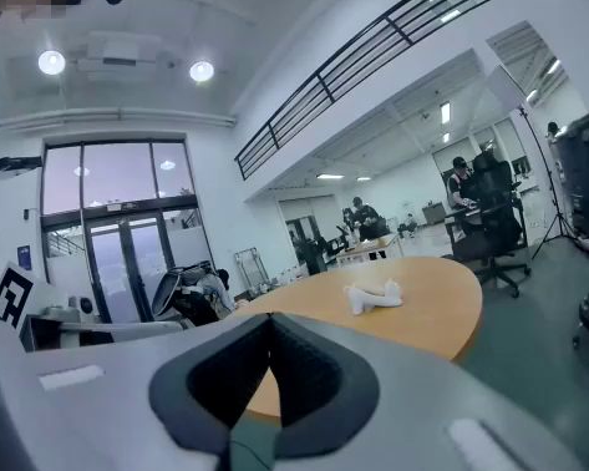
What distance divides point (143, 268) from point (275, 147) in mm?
3375

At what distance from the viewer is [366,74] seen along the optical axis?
204.4 cm

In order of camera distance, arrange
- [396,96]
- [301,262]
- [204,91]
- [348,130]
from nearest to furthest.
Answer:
[396,96] < [348,130] < [204,91] < [301,262]

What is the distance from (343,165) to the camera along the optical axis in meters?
4.168

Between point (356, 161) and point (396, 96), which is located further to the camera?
point (356, 161)

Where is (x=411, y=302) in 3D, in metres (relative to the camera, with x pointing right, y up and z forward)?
(0.314, -0.179, 0.457)

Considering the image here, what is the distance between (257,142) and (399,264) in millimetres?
3761

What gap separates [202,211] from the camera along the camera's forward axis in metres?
3.480

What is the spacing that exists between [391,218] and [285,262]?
10.172ft

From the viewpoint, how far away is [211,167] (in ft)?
12.223

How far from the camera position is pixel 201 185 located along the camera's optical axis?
3.528 m

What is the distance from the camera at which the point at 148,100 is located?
2.569 meters

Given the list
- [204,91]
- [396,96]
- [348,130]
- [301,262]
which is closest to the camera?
[396,96]

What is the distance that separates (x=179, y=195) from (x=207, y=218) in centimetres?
78.2

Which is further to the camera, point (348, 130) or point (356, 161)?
point (356, 161)

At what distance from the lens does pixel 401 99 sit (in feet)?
6.896

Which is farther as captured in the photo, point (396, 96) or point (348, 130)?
point (348, 130)

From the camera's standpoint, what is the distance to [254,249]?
4.012 metres

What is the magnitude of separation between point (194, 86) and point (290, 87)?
202.9 centimetres

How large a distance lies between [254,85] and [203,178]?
92.05 inches

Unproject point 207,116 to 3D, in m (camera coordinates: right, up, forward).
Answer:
(-1.929, 2.692, 3.477)

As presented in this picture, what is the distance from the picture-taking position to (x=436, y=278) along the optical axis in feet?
1.690

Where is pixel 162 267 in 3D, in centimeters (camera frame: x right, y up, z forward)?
(-241.8, -62.4, 295.9)
